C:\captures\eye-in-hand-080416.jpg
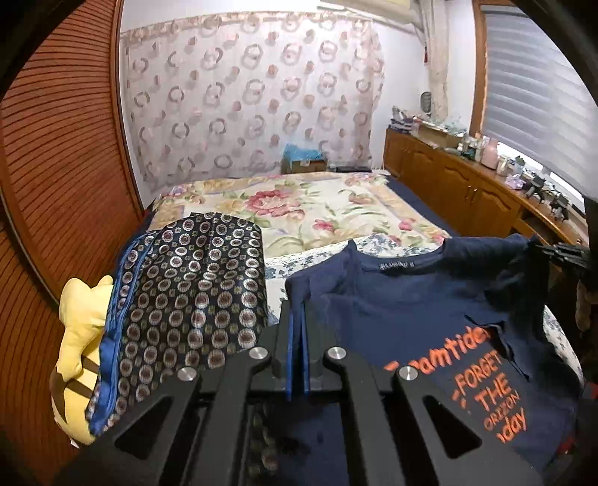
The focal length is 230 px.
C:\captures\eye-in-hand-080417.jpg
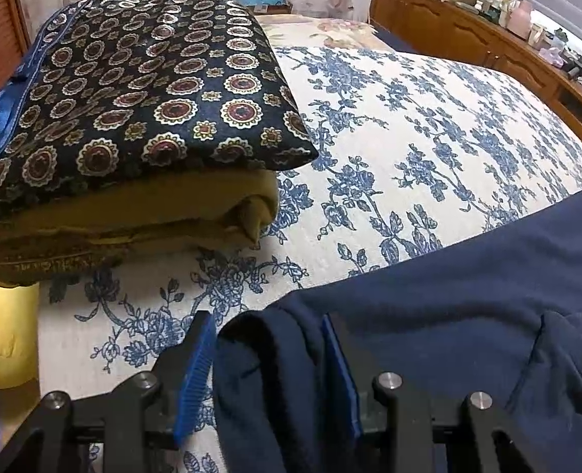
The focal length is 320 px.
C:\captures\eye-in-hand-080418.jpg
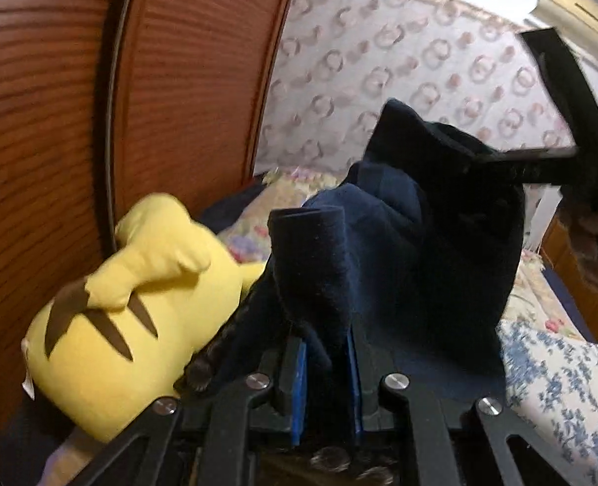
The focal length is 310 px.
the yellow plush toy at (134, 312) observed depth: 31 cm
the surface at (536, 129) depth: 149 cm
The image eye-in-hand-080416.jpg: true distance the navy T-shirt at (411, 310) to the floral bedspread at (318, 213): 78 cm
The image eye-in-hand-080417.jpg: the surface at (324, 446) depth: 9 cm
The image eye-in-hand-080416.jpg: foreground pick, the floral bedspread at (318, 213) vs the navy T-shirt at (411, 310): The navy T-shirt
